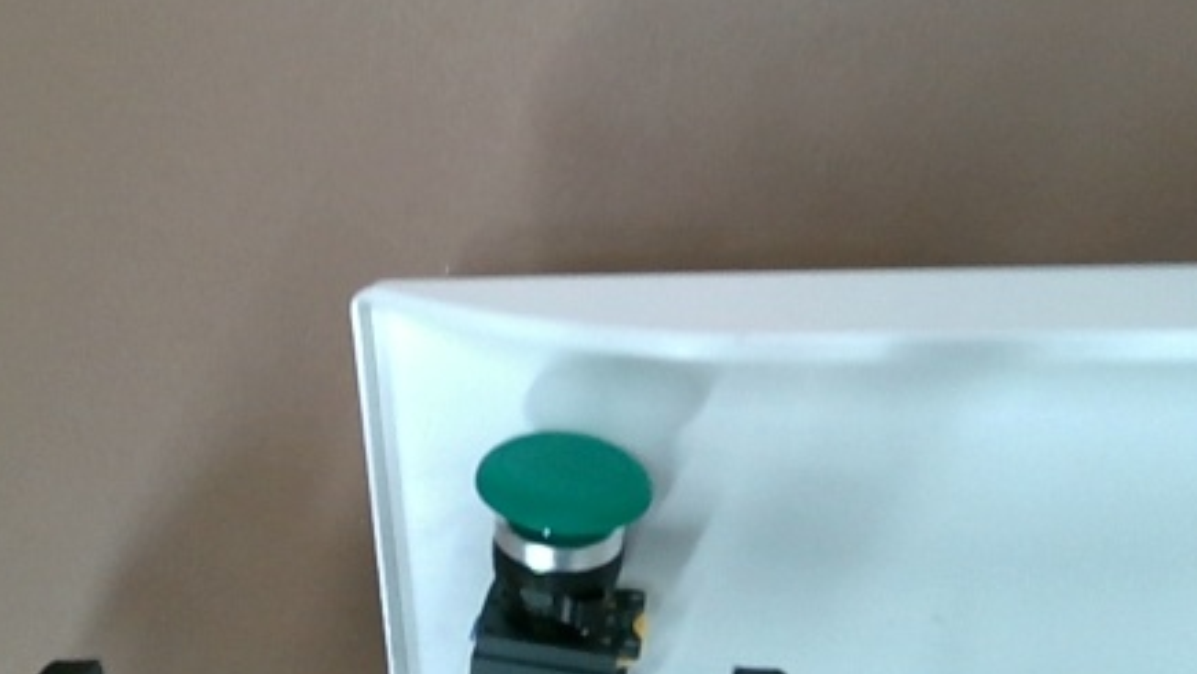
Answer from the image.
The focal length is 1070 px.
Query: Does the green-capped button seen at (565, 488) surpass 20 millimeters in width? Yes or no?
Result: Yes.
